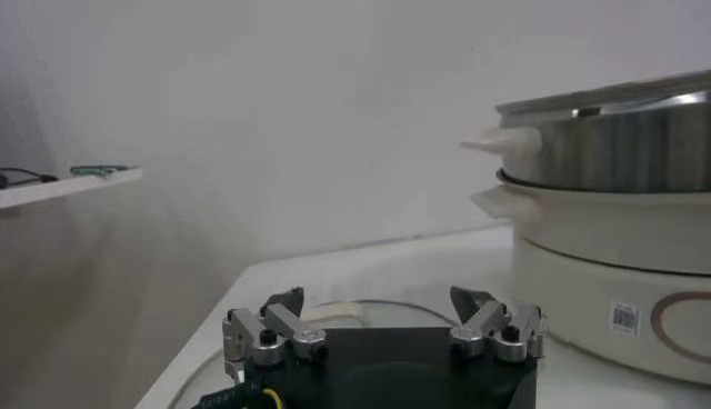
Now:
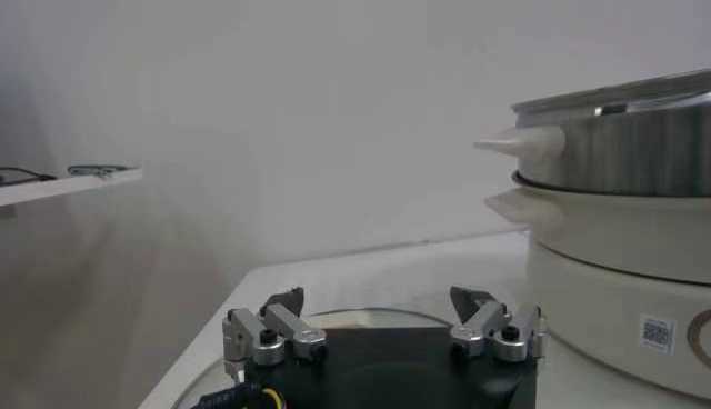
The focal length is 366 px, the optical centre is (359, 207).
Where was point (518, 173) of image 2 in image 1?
[502, 171]
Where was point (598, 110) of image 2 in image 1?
[574, 112]
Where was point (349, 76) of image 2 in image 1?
[343, 75]
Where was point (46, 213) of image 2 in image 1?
[46, 213]
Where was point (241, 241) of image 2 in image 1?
[239, 238]
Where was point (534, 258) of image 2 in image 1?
[518, 251]
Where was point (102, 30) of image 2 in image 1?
[100, 32]
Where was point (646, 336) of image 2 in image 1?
[615, 321]
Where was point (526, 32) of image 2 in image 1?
[514, 32]
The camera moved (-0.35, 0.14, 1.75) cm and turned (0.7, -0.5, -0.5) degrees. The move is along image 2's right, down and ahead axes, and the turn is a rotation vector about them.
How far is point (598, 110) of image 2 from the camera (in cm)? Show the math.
In image 1: (574, 112)
Lens distortion: small
Corrected for the turn = (574, 112) rotated by (-0.7, 0.5, 0.5) degrees = (578, 118)
Disparity in x = 578 - 598 = -20 px
Pixels from centre = 578 - 359 = 219 px
Depth = (focal length * move right - pixels from centre * move ahead) / disparity = (366 * (-0.35) - 219 * 1.75) / (-20) = (-128.1 - 383.25) / (-20) = -511.35 / (-20) = 25.6 cm
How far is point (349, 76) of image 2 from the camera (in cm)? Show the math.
In image 1: (343, 75)
Lens distortion: small
Corrected for the turn = (343, 75) rotated by (-0.7, 0.5, 0.5) degrees = (347, 80)
Disparity in y = 80 - 76 = 4 px, too small to triangulate
Depth: about 62.2 cm
